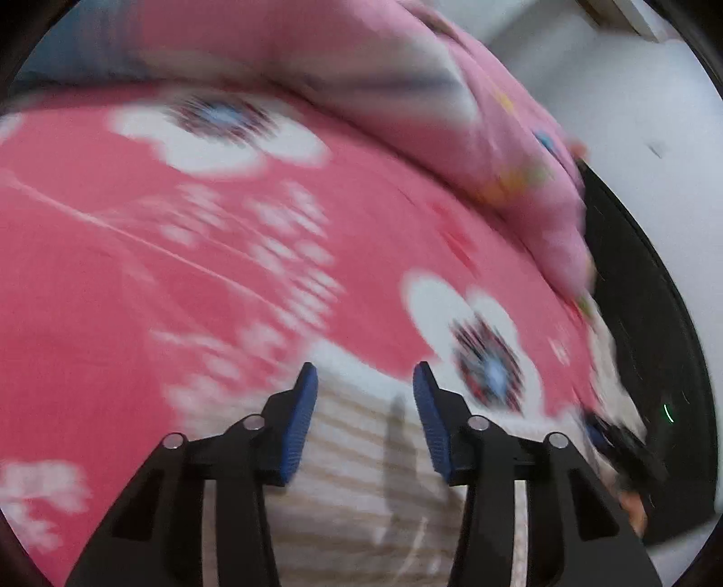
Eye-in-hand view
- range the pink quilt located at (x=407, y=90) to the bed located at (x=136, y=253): 37 cm
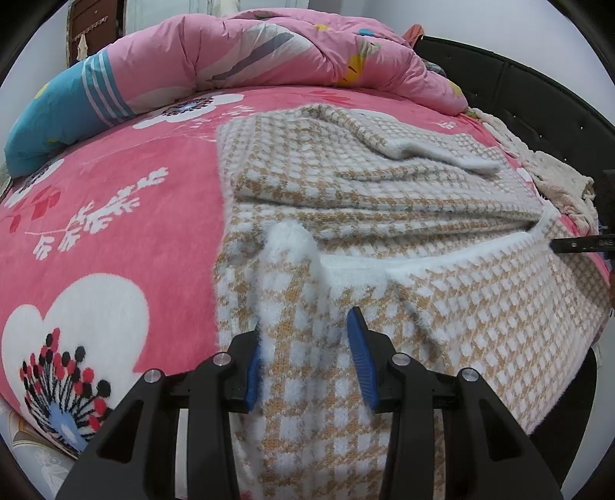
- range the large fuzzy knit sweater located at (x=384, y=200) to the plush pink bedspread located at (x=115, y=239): 21 cm
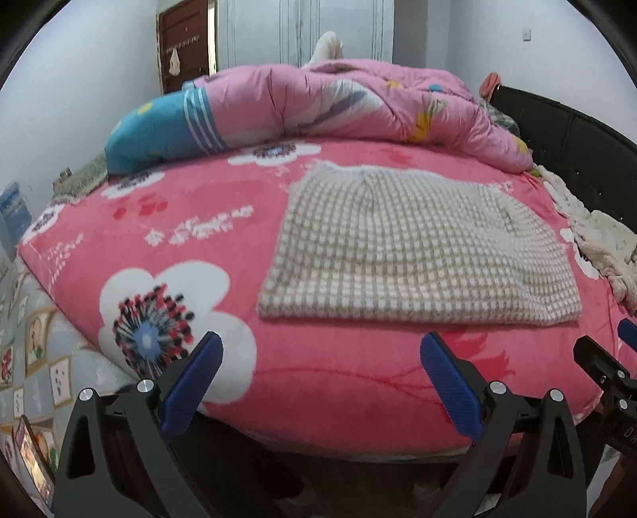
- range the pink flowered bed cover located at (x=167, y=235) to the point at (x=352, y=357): 32 cm
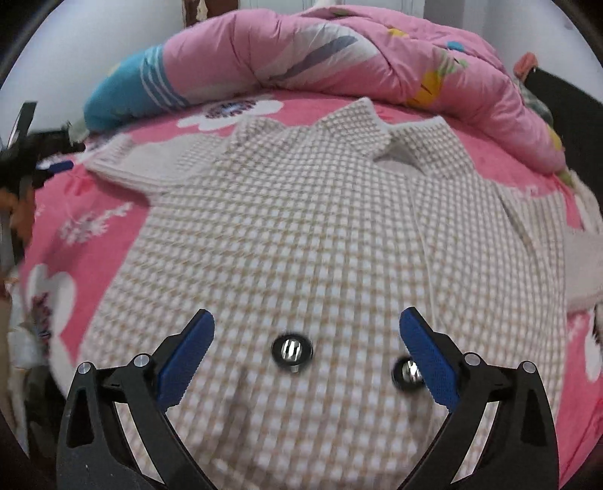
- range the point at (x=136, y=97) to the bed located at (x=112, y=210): 49 cm
